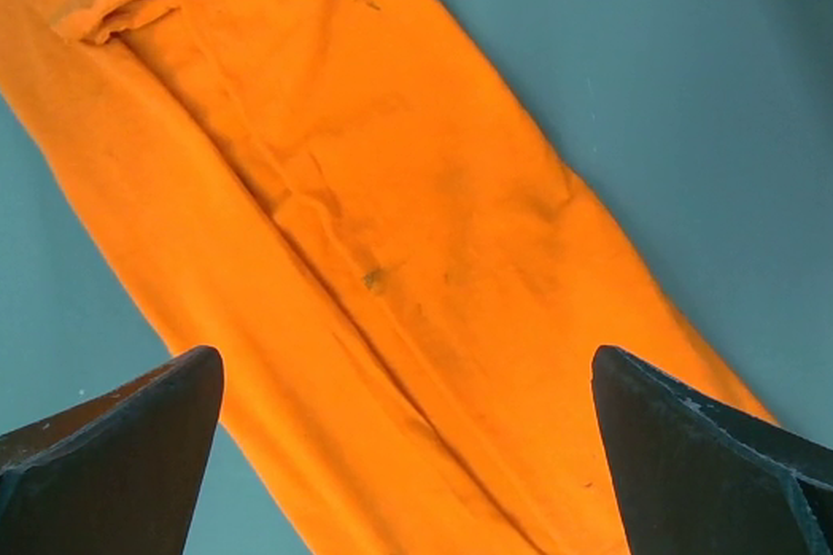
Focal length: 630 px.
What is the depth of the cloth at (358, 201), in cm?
32.4
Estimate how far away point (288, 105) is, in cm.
31.1
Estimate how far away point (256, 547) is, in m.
0.333
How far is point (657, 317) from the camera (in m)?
0.275
